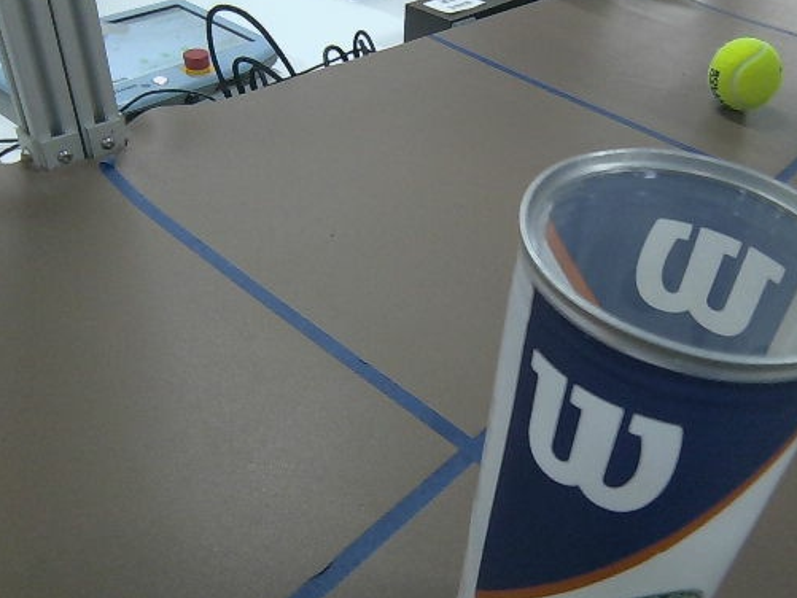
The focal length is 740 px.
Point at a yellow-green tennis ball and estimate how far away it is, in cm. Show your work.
Position in the image: (745, 70)
Edges: (720, 48), (769, 97)
Apparent size = √((769 - 720)² + (97 - 48)²) = 69 px
Physical size ≈ 6.7 cm
Distance = focal length · physical size / apparent size = 740 · 6.7 / 69 = 71.9 cm
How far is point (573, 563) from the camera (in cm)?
17.9
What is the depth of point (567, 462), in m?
0.162
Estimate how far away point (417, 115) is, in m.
0.659
